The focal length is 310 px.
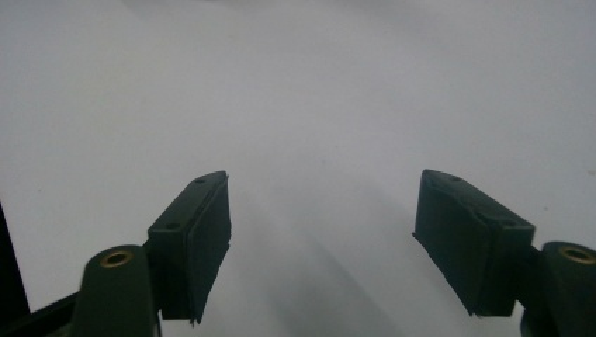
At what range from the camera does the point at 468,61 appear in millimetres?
226

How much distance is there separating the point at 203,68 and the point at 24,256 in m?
0.146

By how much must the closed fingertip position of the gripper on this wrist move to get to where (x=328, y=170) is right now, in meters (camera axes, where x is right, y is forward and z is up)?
(0.008, 0.051, 0.005)

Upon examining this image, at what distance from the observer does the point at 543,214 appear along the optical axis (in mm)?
151

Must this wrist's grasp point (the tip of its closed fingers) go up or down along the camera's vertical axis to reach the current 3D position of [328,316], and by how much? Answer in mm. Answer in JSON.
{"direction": "down", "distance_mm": 53}

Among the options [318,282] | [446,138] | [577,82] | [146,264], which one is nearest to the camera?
[146,264]

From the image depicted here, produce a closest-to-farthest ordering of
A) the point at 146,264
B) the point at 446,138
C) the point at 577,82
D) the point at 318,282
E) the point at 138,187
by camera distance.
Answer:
the point at 146,264 < the point at 318,282 < the point at 138,187 < the point at 446,138 < the point at 577,82

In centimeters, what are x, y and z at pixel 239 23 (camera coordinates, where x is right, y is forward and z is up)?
(-4.7, 24.9, 11.9)

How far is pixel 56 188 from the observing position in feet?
0.502

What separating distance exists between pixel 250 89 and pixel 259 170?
0.220 ft

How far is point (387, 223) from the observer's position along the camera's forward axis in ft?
0.478

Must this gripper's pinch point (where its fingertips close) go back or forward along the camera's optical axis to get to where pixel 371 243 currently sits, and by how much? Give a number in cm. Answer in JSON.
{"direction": "forward", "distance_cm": 2.8}

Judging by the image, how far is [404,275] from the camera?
132 millimetres

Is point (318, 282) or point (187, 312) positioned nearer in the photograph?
point (187, 312)

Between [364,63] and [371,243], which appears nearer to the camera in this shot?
[371,243]

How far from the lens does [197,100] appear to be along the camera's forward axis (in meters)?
0.193

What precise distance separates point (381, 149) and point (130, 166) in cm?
13.8

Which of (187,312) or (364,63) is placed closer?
(187,312)

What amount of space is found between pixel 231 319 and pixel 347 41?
0.682ft

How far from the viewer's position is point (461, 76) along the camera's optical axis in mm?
214

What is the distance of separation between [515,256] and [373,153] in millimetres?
108

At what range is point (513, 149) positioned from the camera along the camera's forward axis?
176 millimetres

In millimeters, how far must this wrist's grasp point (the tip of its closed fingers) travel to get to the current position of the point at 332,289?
47

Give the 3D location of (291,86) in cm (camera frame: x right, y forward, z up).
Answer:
(-0.4, 20.3, 5.5)

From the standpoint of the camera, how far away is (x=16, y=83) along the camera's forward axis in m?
0.198

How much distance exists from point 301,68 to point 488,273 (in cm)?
17.9

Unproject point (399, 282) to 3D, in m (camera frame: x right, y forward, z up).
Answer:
(0.044, 0.130, -0.049)
